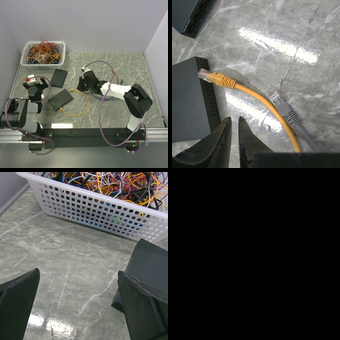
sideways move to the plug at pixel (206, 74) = left 3.4 centimetres
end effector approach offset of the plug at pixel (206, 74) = 7.2 centimetres
